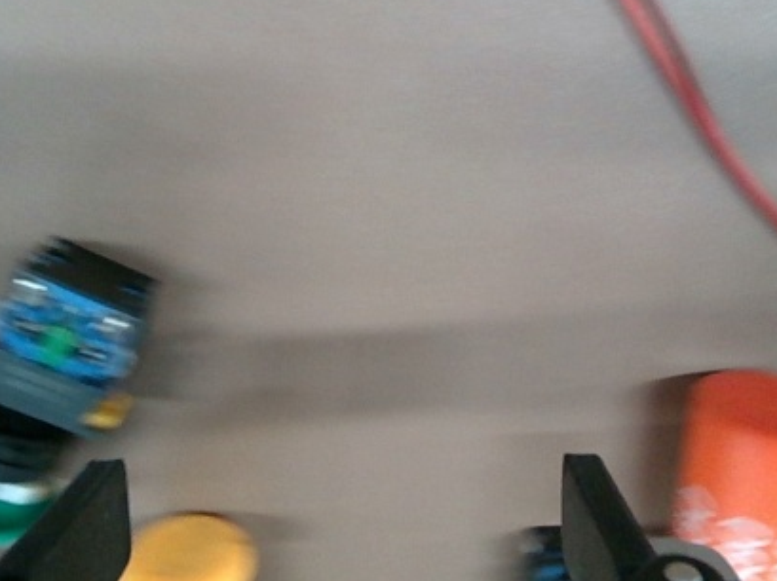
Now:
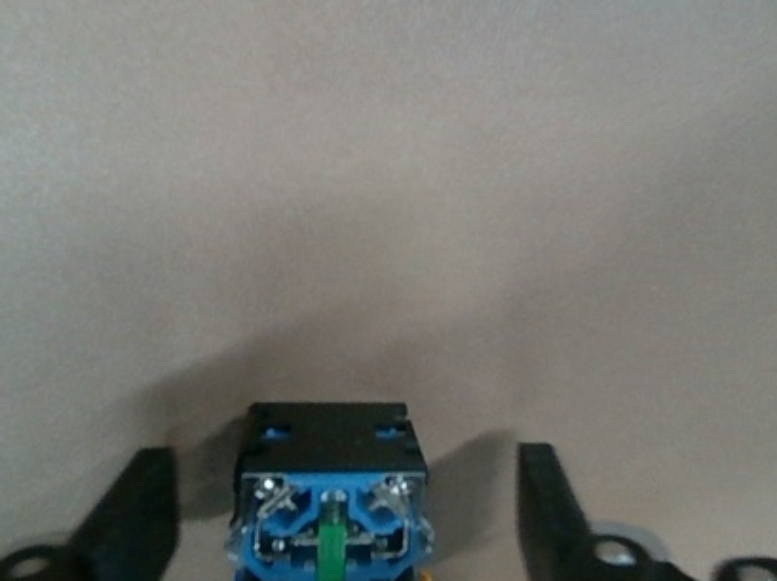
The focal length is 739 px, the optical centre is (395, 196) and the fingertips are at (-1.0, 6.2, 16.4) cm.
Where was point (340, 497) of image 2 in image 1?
[80, 314]
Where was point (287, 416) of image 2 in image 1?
[70, 251]
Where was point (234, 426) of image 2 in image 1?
[31, 242]
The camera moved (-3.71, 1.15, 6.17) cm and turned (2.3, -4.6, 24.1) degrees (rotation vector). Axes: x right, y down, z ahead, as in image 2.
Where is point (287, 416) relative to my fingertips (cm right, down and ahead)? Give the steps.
Same point in image 1: (70, 251)
Lens distortion: small
Corrected for the turn = (70, 251) rotated by (-2.3, 4.6, -24.1) degrees = (190, 391)
Disparity in x = 190 - 287 = -97 px
Pixels from centre = 190 - 395 = -205 px
Depth = (focal length · move right - pixels from centre · move ahead) / disparity = (739 · (-3.71) - (-205) · 6.17) / (-97) = (-2741.69 - (-1264.85)) / (-97) = -1476.84 / (-97) = 15.2 cm
Right of the camera = (x - centre x) · depth / focal length = (287 - 395) · 15.2 / 739 = -2.2 cm
Down from the camera = (y - centre y) · depth / focal length = (416 - 196) · 15.2 / 739 = 4.5 cm
From the fingertips = (right, down, depth) - fingertips = (-2.2, 4.5, 15.2) - (-1.0, 6.2, 16.4) = (-1.2, -1.7, -1.2) cm
Between the fingers? maybe
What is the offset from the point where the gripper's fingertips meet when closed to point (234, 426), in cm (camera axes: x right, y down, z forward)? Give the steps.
Same point in image 1: (31, 242)
Lens distortion: small
Corrected for the turn = (31, 242) rotated by (-2.3, 4.6, -24.1) degrees = (153, 398)
Disparity in x = 153 - 234 = -81 px
Pixels from centre = 153 - 395 = -242 px
Depth = (focal length · move right - pixels from centre · move ahead) / disparity = (739 · (-3.71) - (-242) · 6.17) / (-81) = (-2741.69 - (-1493.14)) / (-81) = -1248.55 / (-81) = 15.4 cm
Right of the camera = (x - centre x) · depth / focal length = (234 - 395) · 15.4 / 739 = -3.4 cm
Down from the camera = (y - centre y) · depth / focal length = (426 - 196) · 15.4 / 739 = 4.8 cm
From the fingertips = (right, down, depth) - fingertips = (-3.4, 4.8, 15.4) - (-1.0, 6.2, 16.4) = (-2.4, -1.4, -1.0) cm
Between the fingers? maybe
